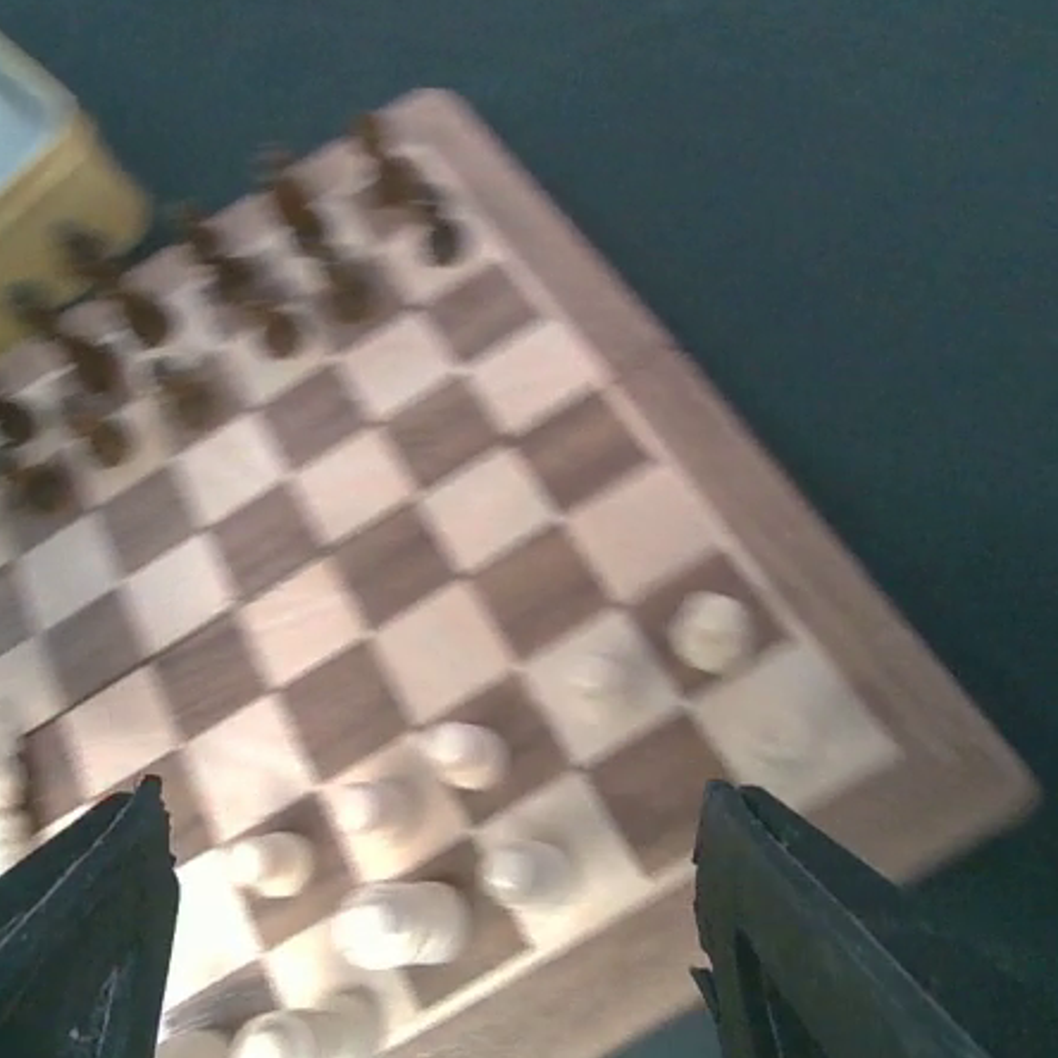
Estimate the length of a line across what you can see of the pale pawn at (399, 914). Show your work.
True size ≈ 1.6 cm
Edges: (396, 883), (405, 966)
Size in pixels = √((405 - 396)² + (966 - 883)²) = 83 px
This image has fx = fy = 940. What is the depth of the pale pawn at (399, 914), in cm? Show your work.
Distance from the camera = focal length × true size / size in pixels = 940 × 1.6 / 83 = 18.1 cm
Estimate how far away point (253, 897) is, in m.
0.237
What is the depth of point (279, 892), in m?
0.234
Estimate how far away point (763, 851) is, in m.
0.076
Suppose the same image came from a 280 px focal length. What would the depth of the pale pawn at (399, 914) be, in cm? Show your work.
Distance from the camera = focal length × true size / size in pixels = 280 × 1.6 / 83 = 5.4 cm
